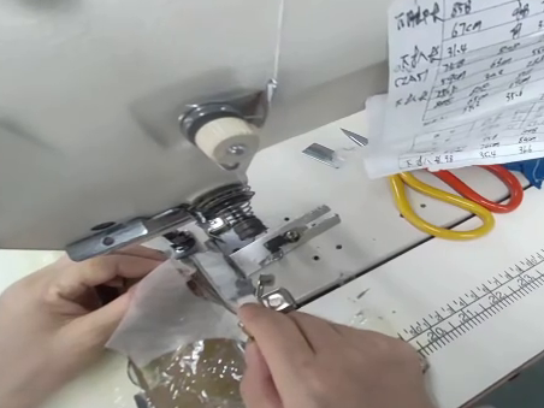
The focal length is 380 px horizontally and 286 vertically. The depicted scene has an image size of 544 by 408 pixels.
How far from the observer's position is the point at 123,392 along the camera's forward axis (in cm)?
25.5

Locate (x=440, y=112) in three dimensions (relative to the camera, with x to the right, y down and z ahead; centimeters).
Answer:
(7.1, -5.1, 14.7)

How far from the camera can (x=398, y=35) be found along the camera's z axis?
0.103 meters

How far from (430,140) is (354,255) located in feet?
0.438

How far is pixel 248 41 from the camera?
0.093 m

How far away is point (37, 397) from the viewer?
23.1 cm

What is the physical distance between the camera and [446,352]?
21.8cm

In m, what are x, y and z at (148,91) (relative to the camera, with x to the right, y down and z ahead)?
(-0.028, -0.036, 0.096)

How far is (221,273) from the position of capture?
0.274 metres

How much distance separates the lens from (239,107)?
0.344 feet

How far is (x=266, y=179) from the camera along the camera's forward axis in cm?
32.0

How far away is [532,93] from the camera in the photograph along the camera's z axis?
156 mm

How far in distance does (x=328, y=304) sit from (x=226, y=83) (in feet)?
0.680

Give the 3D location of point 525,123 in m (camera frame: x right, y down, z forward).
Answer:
(0.136, -0.057, 0.180)
